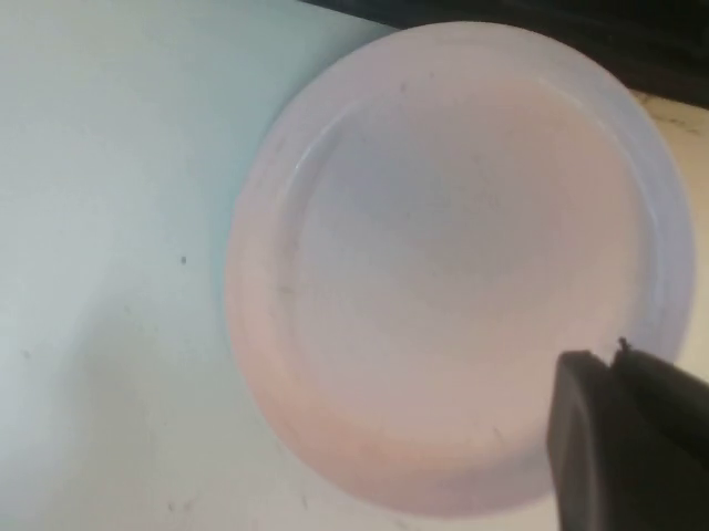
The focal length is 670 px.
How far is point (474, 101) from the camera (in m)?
0.271
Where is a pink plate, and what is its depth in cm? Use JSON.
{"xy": [454, 267], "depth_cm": 27.1}
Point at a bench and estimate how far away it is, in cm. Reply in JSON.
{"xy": [101, 221], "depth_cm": 38.1}
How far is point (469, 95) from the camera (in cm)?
27.2
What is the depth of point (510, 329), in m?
0.258
